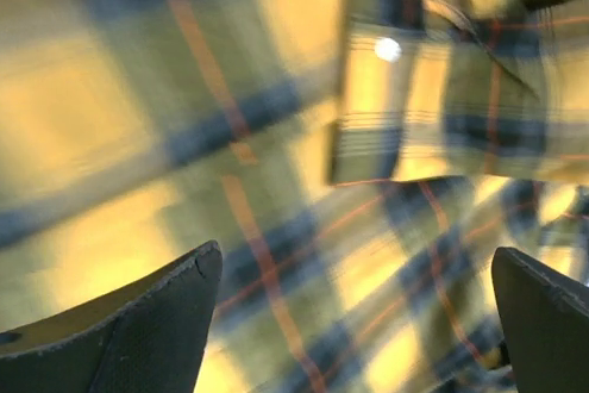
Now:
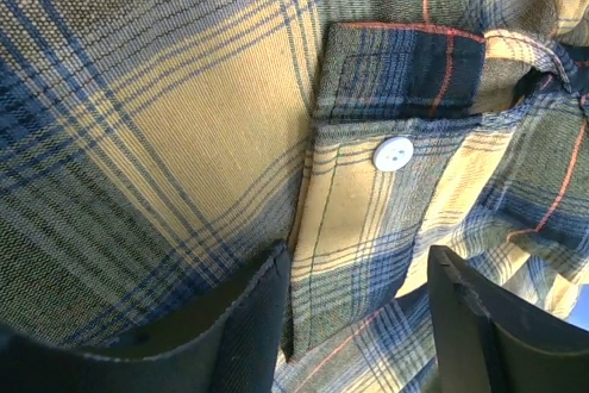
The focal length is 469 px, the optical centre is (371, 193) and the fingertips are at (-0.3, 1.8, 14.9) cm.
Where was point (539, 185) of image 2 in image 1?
[478, 101]
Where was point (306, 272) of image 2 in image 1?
[345, 124]
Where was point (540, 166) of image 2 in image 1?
[476, 89]
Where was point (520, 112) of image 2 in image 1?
[448, 34]
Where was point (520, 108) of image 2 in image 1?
[448, 32]
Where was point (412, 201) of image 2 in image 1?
[400, 89]
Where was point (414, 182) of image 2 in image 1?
[400, 76]
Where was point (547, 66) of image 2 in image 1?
[461, 24]
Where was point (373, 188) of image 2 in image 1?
[378, 72]
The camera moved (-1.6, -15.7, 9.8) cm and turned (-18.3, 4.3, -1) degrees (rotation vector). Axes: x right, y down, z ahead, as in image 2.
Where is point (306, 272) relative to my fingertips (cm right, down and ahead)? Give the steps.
In image 1: (345, 124)
Lens distortion: small
Corrected for the turn = (345, 124) rotated by (18.3, -4.3, 1) degrees = (307, -45)
Disparity in y = -45 - 272 = -317 px
Pixels from centre = -45 - 193 = -238 px
Depth = (focal length × move down - pixels from centre × move ahead) / disparity = (469 × (-15.7) - (-238) × 9.8) / (-317) = (-7363.3 - (-2332.4)) / (-317) = -5030.9 / (-317) = 15.9 cm
Right of the camera = (x - centre x) × depth / focal length = (306 - 371) × 15.9 / 469 = -2.2 cm
Down from the camera = (y - centre y) × depth / focal length = (272 - 193) × 15.9 / 469 = 2.7 cm
From the fingertips = (right, down, depth) - fingertips = (-2.2, 2.7, 15.9) - (-0.3, 1.8, 14.9) = (-1.9, 0.9, 1.0) cm
Between the fingers? maybe
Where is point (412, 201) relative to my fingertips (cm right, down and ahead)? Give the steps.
In image 1: (400, 89)
Lens distortion: small
Corrected for the turn = (400, 89) rotated by (18.3, -4.3, 1) degrees = (369, -86)
Disparity in y = -86 - 201 = -287 px
Pixels from centre = -86 - 193 = -279 px
Depth = (focal length × move down - pixels from centre × move ahead) / disparity = (469 × (-15.7) - (-279) × 9.8) / (-287) = (-7363.3 - (-2734.2)) / (-287) = -4629.1 / (-287) = 16.1 cm
Right of the camera = (x - centre x) × depth / focal length = (412 - 371) × 16.1 / 469 = 1.4 cm
Down from the camera = (y - centre y) × depth / focal length = (201 - 193) × 16.1 / 469 = 0.3 cm
From the fingertips = (right, down, depth) - fingertips = (1.4, 0.3, 16.1) - (-0.3, 1.8, 14.9) = (1.7, -1.5, 1.2) cm
Between the fingers? no
